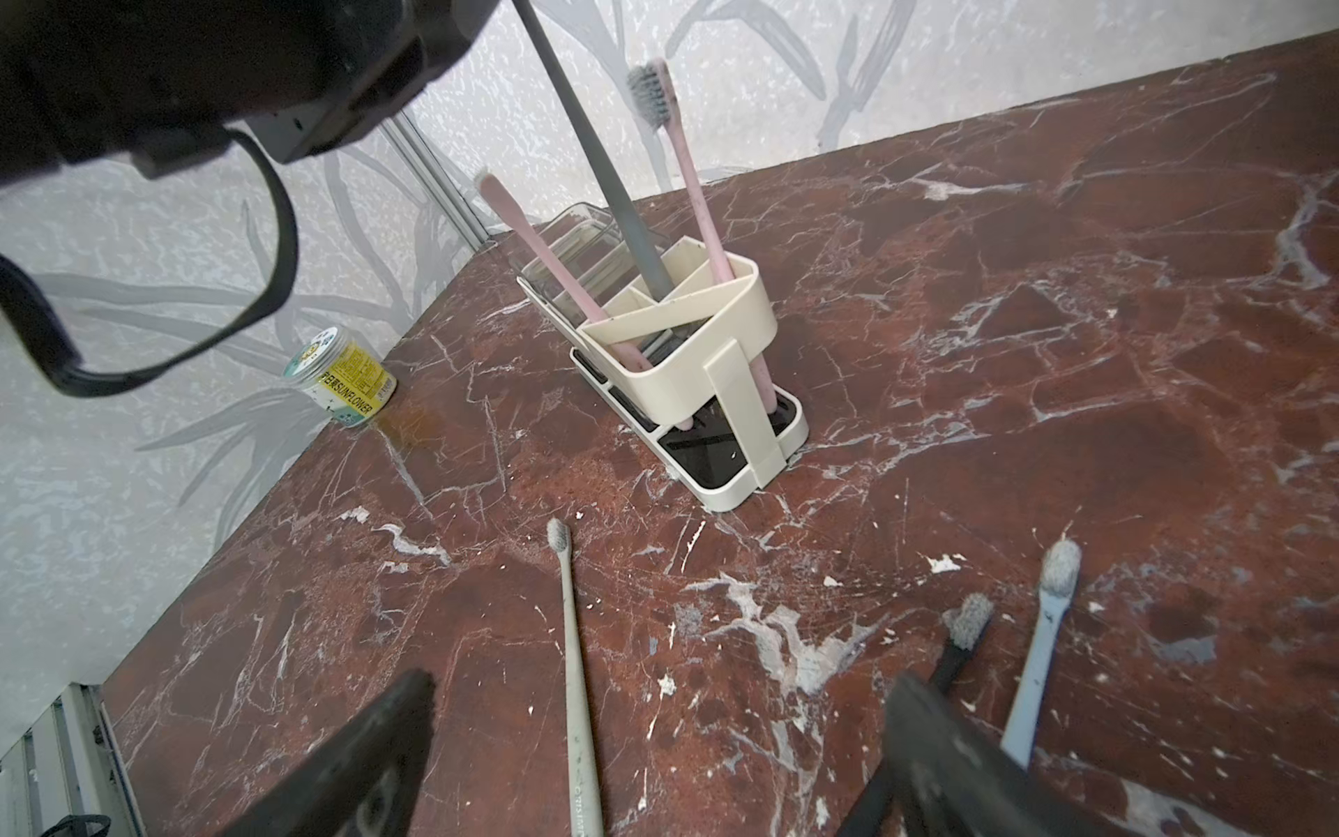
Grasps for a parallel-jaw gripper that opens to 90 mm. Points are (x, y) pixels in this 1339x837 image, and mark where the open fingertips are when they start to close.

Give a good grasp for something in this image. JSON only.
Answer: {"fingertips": [[923, 619], [1003, 673]]}

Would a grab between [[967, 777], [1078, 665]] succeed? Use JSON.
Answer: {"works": false, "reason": "slips"}

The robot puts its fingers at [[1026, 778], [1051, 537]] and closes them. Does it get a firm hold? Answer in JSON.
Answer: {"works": true}

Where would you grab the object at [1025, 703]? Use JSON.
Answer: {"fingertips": [[996, 757], [1085, 548]]}

